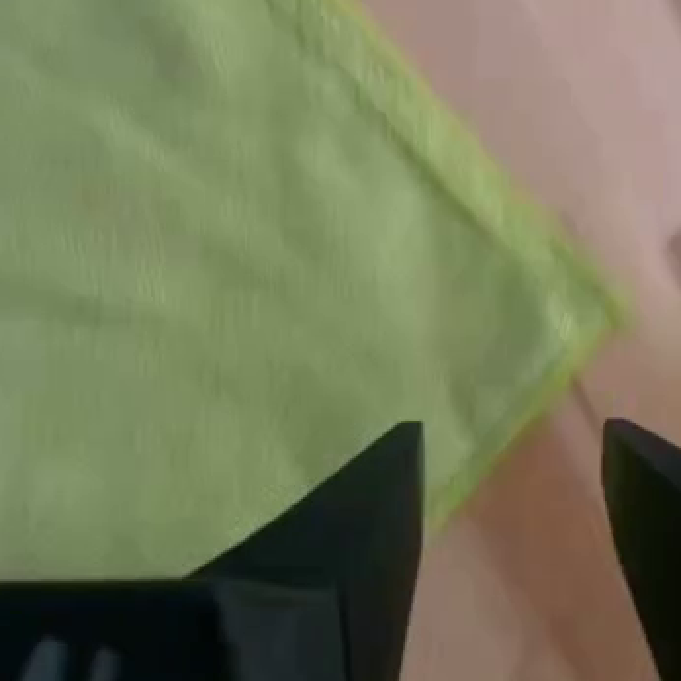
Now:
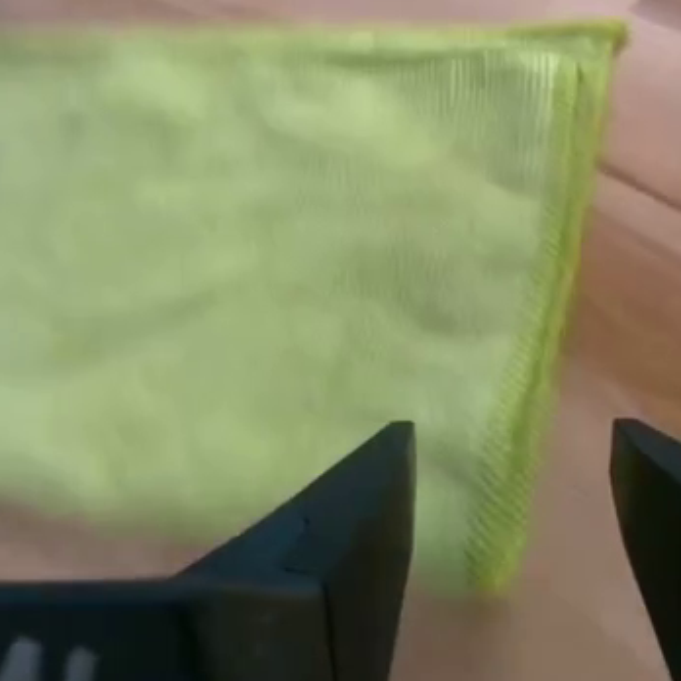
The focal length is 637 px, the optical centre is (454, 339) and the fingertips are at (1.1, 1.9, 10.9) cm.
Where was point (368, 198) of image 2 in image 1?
[344, 330]
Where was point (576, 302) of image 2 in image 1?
[488, 479]
